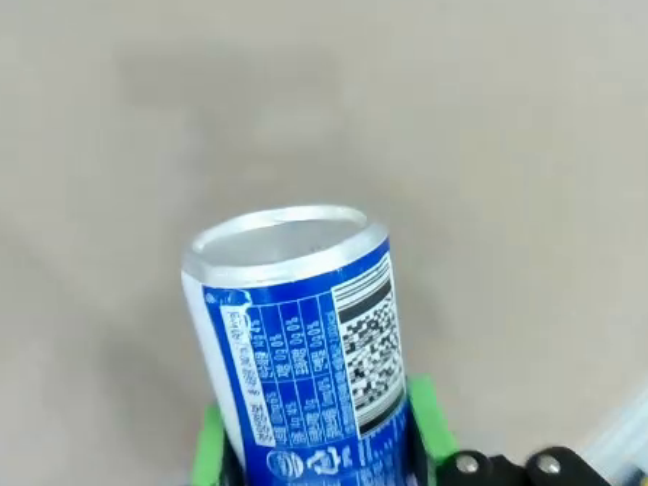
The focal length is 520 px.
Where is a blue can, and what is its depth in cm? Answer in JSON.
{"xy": [289, 287], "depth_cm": 10.2}
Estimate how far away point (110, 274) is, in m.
0.206
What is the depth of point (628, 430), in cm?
41.5
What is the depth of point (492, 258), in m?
0.225
